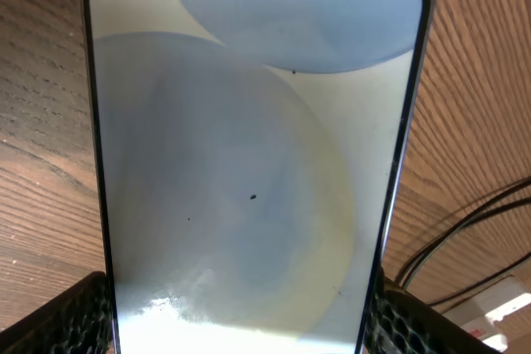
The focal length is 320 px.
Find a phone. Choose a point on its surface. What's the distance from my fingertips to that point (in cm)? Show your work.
Where the fingertips would meet: at (241, 290), depth ≈ 9.5 cm
Phone: at (254, 91), depth ≈ 7.4 cm
Forward = object depth - fingertip depth = 7.4 - 9.5 = -2.1 cm
Right of the fingertips ≈ 0.3 cm
Down from the fingertips ≈ -5.3 cm
Total distance = √(forward² + right² + down²) = √((-2.1)² + 0.3² + (-5.3)²) = 5.7 cm
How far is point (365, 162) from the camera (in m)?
0.076
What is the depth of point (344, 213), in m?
0.080
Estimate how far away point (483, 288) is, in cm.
41.7
